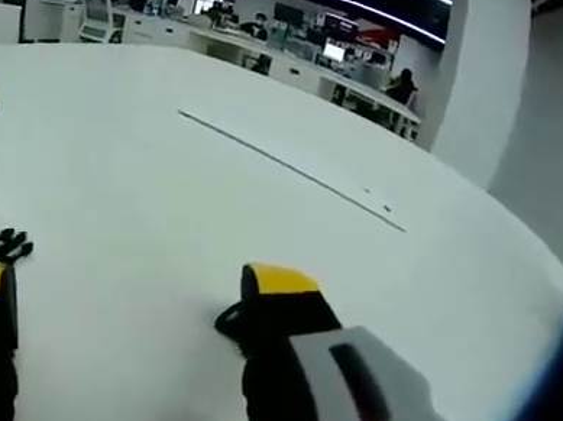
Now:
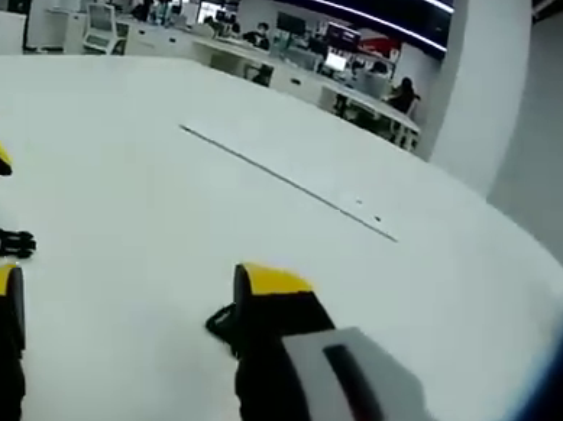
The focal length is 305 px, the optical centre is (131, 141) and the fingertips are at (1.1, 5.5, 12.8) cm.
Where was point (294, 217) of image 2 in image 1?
[305, 203]
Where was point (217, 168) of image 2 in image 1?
[220, 156]
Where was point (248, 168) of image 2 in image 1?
[253, 156]
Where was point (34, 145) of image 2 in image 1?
[28, 131]
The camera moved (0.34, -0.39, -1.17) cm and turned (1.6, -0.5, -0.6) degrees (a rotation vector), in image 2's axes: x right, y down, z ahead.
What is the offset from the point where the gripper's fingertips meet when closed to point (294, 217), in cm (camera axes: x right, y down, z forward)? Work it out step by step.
Match in image 1: (305, 203)
Lens distortion: too large to triangulate
Depth ~ 22.2 cm
Right of the camera ~ 13.6 cm
Down from the camera ~ 6.4 cm
Offset = (right, down, depth) - fingertips = (13.6, 6.4, 22.2) - (1.1, 5.5, 12.8) = (12.5, 0.9, 9.4) cm
Between the fingers? no
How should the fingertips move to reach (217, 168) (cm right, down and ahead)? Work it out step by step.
Match in image 1: (220, 156)
Lens distortion: small
Corrected for the turn = (220, 156) rotated by (-1.6, 0.5, 0.6) degrees = (223, 166)
Shift in x = 223 - 217 = 6 px, too small to triangulate
Depth ~ 28.4 cm
Right of the camera ~ 8.3 cm
Down from the camera ~ 2.6 cm
Offset = (right, down, depth) - fingertips = (8.3, 2.6, 28.4) - (1.1, 5.5, 12.8) = (7.2, -2.9, 15.6) cm
Between the fingers? no
